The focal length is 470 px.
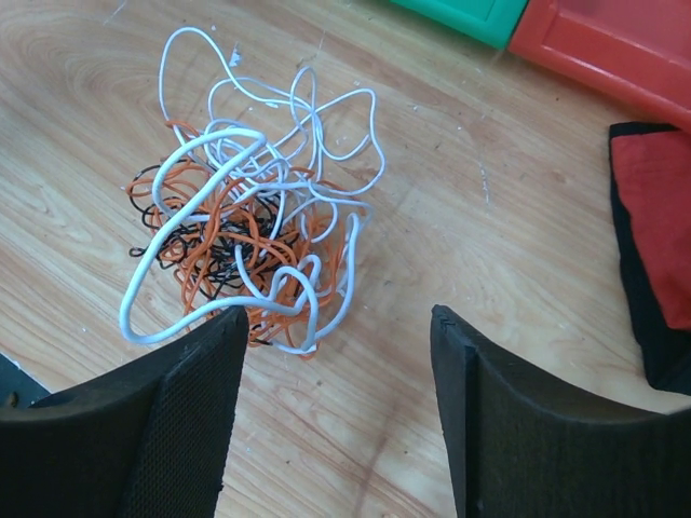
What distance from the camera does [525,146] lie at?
0.880 ft

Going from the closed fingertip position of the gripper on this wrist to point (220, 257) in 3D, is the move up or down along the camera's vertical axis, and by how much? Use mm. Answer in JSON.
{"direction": "up", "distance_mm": 19}

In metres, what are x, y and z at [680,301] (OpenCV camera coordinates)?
(0.171, 0.022, 0.229)

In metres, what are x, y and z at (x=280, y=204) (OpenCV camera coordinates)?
(-0.030, -0.026, 0.218)

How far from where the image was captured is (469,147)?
271 mm

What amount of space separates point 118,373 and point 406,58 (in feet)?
0.84

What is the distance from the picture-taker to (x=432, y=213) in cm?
26.5

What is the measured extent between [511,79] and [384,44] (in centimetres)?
8.1

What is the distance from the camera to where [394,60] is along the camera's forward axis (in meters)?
0.29

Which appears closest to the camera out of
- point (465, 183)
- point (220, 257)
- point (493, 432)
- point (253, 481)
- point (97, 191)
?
point (493, 432)

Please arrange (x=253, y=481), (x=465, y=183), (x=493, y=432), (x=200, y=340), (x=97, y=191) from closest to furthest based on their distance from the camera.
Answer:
(x=493, y=432)
(x=200, y=340)
(x=253, y=481)
(x=465, y=183)
(x=97, y=191)

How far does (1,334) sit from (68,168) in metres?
0.11

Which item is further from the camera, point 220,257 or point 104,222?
point 104,222

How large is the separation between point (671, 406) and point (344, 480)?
173mm

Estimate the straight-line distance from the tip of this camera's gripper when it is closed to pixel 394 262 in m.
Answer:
0.12

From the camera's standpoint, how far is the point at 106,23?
31.3 centimetres

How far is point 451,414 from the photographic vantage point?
0.383 feet

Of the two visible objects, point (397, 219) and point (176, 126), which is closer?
point (397, 219)

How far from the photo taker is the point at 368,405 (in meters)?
0.25

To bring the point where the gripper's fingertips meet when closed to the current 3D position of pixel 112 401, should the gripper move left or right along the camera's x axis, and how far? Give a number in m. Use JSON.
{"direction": "left", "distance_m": 0.035}

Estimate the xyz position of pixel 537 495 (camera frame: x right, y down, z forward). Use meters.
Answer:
(0.027, 0.033, 0.064)

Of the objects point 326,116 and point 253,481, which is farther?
point 326,116

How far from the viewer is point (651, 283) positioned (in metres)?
0.24

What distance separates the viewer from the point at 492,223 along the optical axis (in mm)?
261

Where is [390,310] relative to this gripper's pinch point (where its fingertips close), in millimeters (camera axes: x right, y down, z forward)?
(27, 10, 107)

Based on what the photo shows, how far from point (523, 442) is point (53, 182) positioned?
315 mm

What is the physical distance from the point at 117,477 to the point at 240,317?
0.234ft
